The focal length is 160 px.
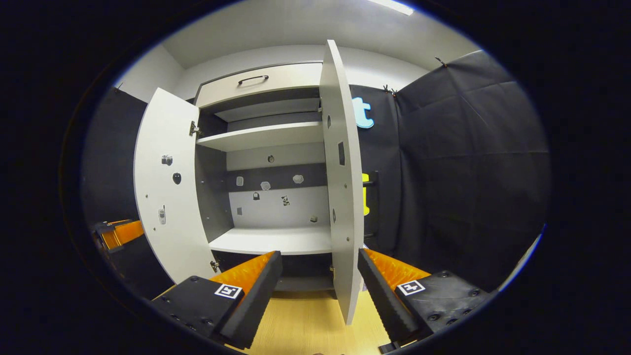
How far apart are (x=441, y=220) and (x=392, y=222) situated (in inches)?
15.24

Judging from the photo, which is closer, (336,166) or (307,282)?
(336,166)

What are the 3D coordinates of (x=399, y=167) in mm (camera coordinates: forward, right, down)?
(1002, 581, -112)

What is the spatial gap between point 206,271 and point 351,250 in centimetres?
57.8

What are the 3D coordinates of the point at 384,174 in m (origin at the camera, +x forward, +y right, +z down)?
(0.986, 0.452, -0.054)

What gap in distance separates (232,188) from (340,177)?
0.642 meters

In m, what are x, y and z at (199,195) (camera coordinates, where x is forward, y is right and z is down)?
(0.473, -0.443, 0.060)

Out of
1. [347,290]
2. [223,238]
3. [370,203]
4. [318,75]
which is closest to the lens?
[347,290]

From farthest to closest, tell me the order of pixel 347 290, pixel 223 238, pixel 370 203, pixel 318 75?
1. pixel 370 203
2. pixel 223 238
3. pixel 318 75
4. pixel 347 290

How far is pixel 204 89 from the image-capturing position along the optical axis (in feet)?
1.221

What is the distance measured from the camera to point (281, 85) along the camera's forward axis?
0.427 m

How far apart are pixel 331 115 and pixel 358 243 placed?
10.53 inches

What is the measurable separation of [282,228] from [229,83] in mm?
746

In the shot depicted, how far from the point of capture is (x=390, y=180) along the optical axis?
39.12 inches

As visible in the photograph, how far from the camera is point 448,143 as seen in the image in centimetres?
60.2

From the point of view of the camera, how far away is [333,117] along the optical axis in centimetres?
27.0

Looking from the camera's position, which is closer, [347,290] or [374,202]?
[347,290]

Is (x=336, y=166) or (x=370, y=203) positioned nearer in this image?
(x=336, y=166)

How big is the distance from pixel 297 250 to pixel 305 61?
775mm

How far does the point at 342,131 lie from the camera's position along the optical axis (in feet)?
0.712

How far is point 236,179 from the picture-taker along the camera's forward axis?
707 mm

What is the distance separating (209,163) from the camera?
1.811 ft

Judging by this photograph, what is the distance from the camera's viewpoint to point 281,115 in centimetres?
71.8
